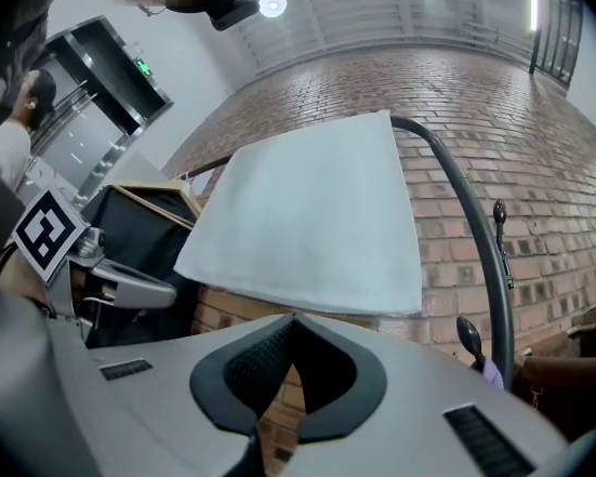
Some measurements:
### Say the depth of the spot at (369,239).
Along the camera's viewing axis, the spot at (369,239) is 7.4 inches out.

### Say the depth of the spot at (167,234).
Along the camera's viewing axis, the spot at (167,234) is 17.8 inches out.

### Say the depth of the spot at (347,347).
Along the camera's viewing axis, the spot at (347,347) is 2.7 inches out.

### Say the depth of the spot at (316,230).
Along the camera's viewing axis, the spot at (316,230) is 8.7 inches out.

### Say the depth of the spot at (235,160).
Along the camera's viewing axis, the spot at (235,160) is 15.6 inches out.

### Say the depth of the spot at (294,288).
Along the camera's viewing axis, the spot at (294,288) is 8.1 inches out.

